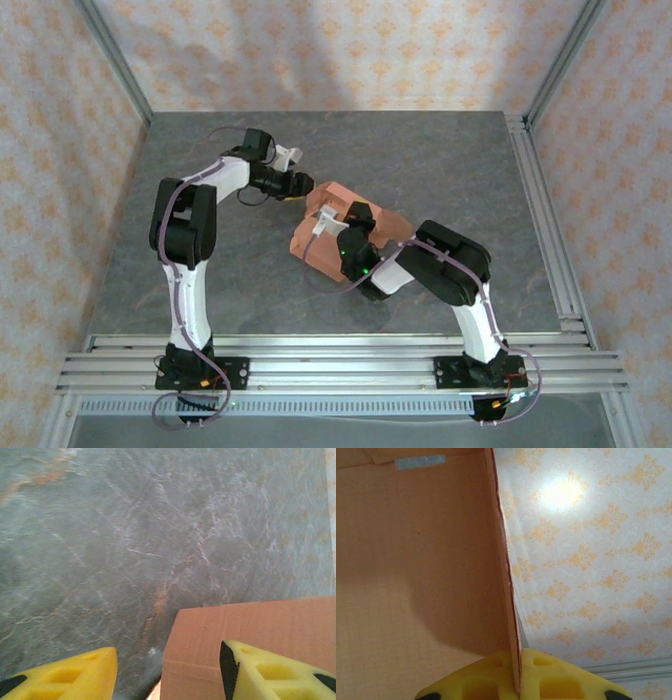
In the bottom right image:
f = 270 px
The paper box at (401, 577) and the spot at pixel (520, 660): distance? Reply in plain English.

The straight-line distance between the paper box at (401, 577) and the spot at pixel (520, 660) is 5.7 centimetres.

What's the depth of the paper box at (401, 577) in this frame? Reply in plain English.

Looking through the camera, the paper box at (401, 577) is about 10.5 centimetres away.

How far does the camera sit from the spot at pixel (583, 486)? Reply in plain English.

The image puts the spot at pixel (583, 486) at a depth of 44.1 centimetres.

Which is closer to where the photo was taken from, the spot at pixel (665, 640) or the spot at pixel (460, 627)? Reply in plain English.

When the spot at pixel (665, 640) and the spot at pixel (460, 627) are compared by distance to the camera, the closer is the spot at pixel (460, 627).

The spot at pixel (583, 486) to the spot at pixel (460, 627), how far? Reply in plain English.

The spot at pixel (583, 486) and the spot at pixel (460, 627) are 40.9 centimetres apart.

